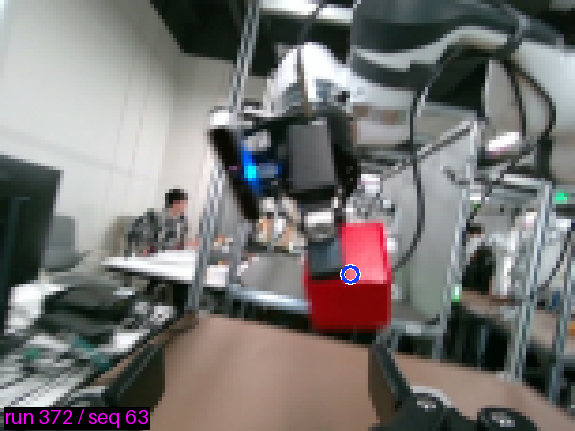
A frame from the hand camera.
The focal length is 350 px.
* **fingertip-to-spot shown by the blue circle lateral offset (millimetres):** right: 66
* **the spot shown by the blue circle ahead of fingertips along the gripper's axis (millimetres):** 162
